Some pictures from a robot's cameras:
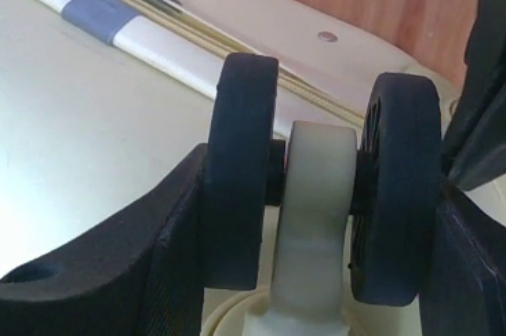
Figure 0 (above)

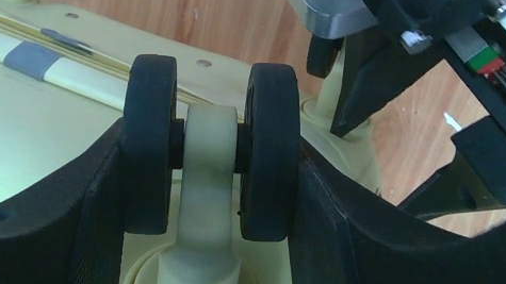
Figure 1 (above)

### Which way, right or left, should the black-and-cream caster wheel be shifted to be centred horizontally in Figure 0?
left

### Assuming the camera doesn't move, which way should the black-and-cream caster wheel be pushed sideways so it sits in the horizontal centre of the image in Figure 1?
right

